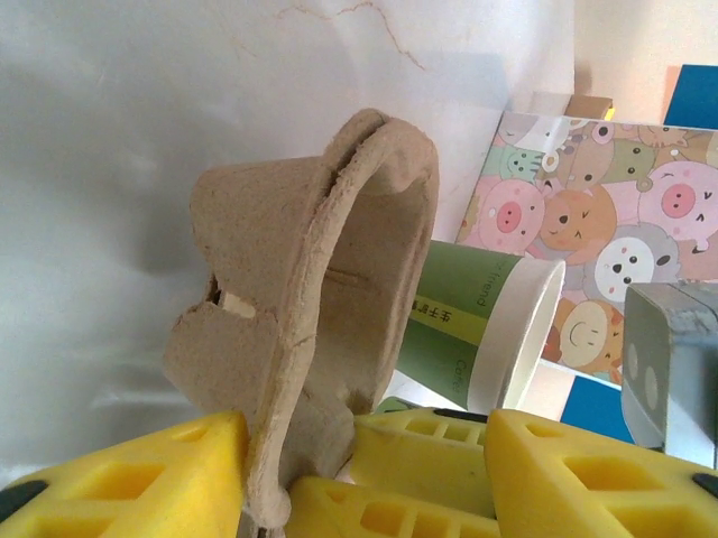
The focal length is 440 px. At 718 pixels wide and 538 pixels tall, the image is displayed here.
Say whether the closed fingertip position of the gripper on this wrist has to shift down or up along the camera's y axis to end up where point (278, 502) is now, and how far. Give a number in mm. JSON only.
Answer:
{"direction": "down", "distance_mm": 18}

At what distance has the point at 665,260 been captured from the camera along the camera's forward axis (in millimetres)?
323

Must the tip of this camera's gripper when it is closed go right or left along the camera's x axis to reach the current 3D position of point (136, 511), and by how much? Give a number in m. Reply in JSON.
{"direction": "left", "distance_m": 0.031}

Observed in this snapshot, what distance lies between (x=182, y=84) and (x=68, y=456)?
12.8 centimetres

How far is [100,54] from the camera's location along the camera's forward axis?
0.118m

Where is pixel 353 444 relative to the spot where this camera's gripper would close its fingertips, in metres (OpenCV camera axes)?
(-0.003, 0.024, 0.052)

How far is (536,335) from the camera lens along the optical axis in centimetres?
24.5

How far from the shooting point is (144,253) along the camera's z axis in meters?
0.146

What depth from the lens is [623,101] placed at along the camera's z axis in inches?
27.98

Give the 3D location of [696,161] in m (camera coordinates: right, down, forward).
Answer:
(0.251, -0.080, 0.326)

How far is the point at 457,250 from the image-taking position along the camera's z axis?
0.215m

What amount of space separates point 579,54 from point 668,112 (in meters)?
0.187

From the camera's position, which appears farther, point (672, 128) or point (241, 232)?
point (672, 128)

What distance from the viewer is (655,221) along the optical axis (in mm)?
331

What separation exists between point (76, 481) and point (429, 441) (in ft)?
0.336

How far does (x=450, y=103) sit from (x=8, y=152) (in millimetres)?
271

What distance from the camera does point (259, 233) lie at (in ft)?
0.293

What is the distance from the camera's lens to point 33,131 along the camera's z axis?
0.110 meters

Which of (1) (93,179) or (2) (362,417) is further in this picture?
(2) (362,417)

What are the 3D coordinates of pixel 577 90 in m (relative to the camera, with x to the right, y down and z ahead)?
(0.342, -0.280, 0.688)

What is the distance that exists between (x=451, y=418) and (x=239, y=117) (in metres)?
0.133

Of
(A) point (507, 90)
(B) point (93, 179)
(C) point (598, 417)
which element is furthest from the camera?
(C) point (598, 417)

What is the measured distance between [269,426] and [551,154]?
37.6 cm

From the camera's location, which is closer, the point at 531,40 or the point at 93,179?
the point at 93,179

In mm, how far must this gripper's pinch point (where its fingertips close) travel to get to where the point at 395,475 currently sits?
58

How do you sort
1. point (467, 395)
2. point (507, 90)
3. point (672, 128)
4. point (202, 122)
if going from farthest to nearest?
point (507, 90) → point (672, 128) → point (467, 395) → point (202, 122)

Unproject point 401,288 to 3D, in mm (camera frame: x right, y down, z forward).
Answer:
(15, 7, 157)
